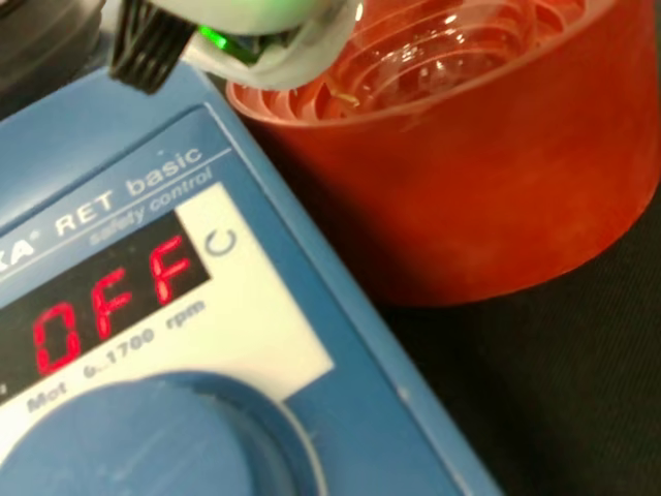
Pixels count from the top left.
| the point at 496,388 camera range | 0.119 metres |
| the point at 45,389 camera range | 0.090 metres |
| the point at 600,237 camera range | 0.132 metres |
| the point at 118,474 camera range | 0.067 metres |
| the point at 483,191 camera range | 0.118 metres |
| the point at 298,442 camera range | 0.078 metres |
